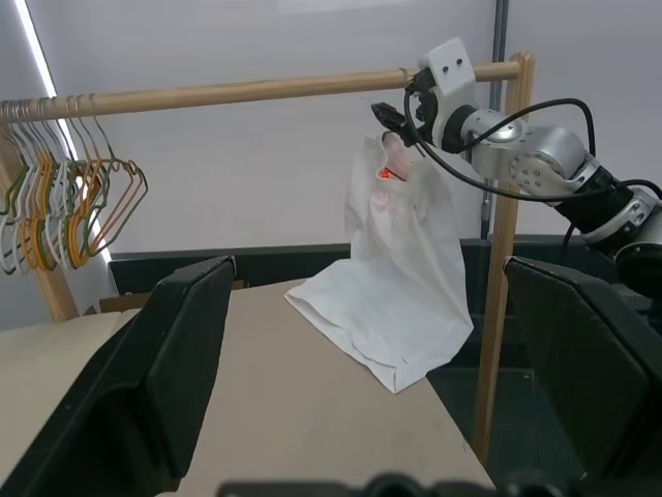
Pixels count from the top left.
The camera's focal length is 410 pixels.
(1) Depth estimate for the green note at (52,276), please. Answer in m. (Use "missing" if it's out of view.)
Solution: missing
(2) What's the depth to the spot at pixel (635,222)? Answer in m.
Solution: 0.364
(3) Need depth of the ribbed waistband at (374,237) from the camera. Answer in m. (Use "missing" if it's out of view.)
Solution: missing
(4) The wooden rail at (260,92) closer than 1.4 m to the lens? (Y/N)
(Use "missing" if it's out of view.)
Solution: Y.
